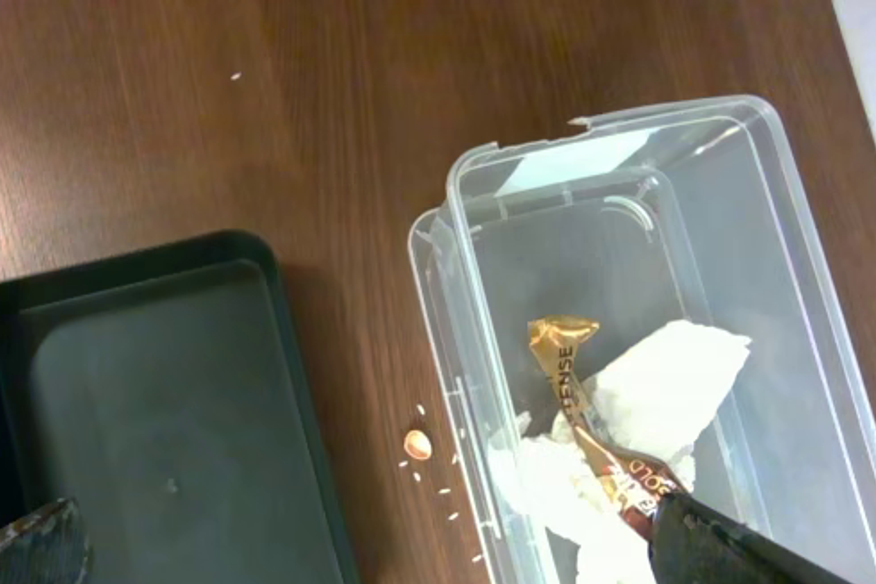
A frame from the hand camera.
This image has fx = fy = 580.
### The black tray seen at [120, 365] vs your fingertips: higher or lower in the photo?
higher

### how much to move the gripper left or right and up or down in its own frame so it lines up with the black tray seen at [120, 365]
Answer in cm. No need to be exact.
left 15, down 11

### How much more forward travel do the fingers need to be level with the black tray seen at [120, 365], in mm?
234

